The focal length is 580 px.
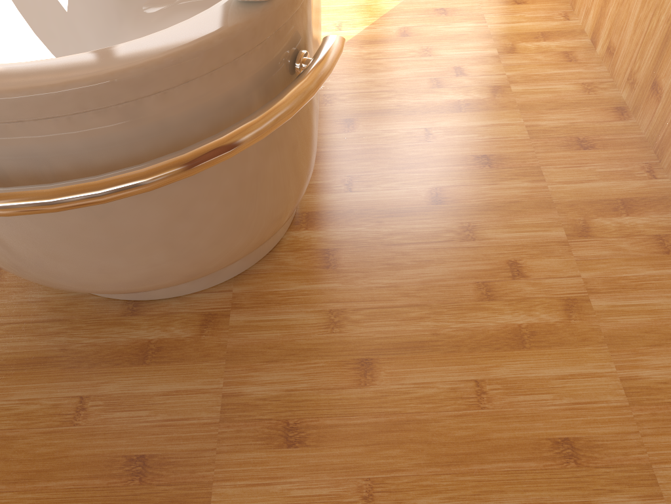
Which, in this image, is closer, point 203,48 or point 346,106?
point 203,48

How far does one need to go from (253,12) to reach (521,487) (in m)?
0.95

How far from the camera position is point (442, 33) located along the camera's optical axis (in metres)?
2.09

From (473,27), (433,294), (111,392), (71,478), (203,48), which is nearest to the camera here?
(203,48)

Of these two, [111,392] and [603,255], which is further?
[603,255]

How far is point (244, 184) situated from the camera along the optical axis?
3.43 feet

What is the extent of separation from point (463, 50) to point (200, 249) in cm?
134

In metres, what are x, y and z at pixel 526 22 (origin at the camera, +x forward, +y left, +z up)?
(2.11, -0.70, 0.83)

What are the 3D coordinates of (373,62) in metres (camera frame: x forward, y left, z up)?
(1.98, -0.13, 0.65)

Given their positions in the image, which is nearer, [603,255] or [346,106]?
[603,255]

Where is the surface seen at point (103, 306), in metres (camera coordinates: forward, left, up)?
(1.37, 0.55, -0.13)

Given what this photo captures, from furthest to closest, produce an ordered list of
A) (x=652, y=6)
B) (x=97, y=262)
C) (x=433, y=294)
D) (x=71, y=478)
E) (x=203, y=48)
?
(x=652, y=6) → (x=433, y=294) → (x=71, y=478) → (x=97, y=262) → (x=203, y=48)

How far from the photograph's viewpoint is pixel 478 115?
1.78 m

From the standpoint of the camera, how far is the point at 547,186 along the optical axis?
5.19 ft

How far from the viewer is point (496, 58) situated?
77.8 inches

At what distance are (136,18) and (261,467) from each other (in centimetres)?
168

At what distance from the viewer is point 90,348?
51.3 inches

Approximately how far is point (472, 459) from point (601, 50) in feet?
4.90

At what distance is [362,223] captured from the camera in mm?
1517

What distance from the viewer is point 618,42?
6.02 feet

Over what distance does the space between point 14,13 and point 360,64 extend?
3.39ft

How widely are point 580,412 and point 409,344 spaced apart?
369mm

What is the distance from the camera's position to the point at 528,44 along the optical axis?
2.02 m
